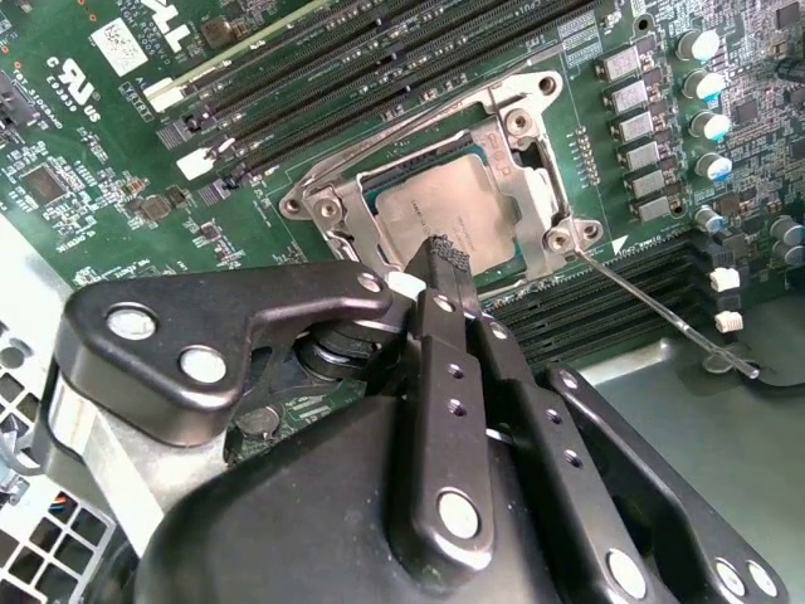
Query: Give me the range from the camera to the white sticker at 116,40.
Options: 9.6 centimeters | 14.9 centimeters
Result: 14.9 centimeters
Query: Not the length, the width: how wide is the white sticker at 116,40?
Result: 1.1 centimeters
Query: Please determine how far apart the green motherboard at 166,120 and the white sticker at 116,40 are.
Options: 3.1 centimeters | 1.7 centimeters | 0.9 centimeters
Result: 3.1 centimeters
